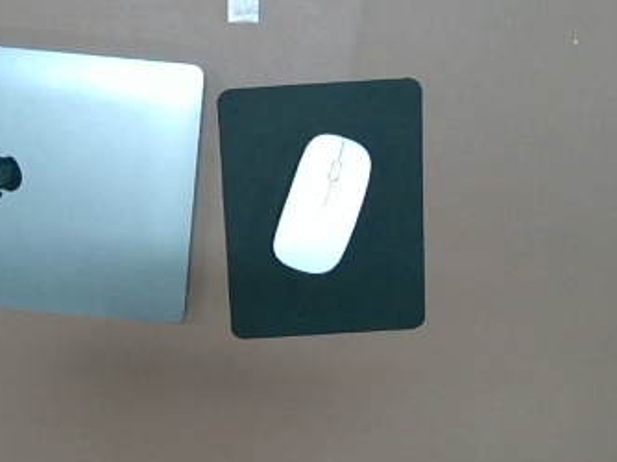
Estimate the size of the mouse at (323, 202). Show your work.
Real span ≈ 11.3 cm
Edge pixels: (301, 271), (344, 140)
Span in pixels = √((344 − 301)² + (271 − 140)²) = 138 px
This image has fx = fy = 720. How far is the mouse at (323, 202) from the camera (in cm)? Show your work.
Distance = focal length × real span ÷ span in pixels = 720 × 11.3 ÷ 138 = 59.0 cm
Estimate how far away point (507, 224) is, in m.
0.59
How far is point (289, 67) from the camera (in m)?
0.57
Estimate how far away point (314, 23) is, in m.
0.56
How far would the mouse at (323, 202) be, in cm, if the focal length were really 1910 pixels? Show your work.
Distance = focal length × real span ÷ span in pixels = 1910 × 11.3 ÷ 138 = 156.4 cm
